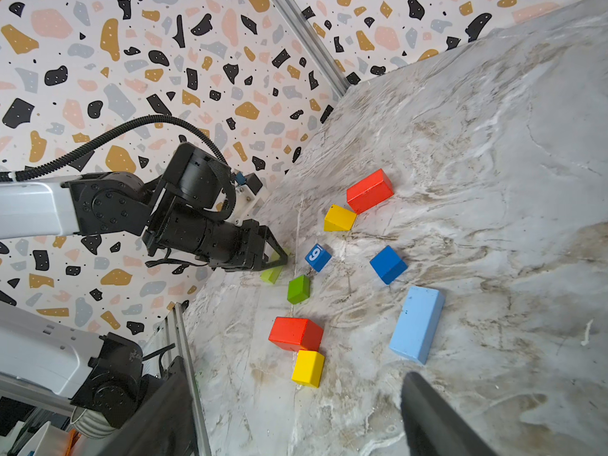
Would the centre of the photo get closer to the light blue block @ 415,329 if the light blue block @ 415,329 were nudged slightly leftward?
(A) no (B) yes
(B) yes
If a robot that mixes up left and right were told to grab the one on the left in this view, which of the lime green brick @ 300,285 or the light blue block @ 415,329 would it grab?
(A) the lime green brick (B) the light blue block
(B) the light blue block
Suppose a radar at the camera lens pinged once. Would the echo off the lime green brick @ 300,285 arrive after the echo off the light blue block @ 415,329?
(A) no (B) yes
(B) yes
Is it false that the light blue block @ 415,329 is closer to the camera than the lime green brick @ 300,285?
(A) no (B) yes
(A) no
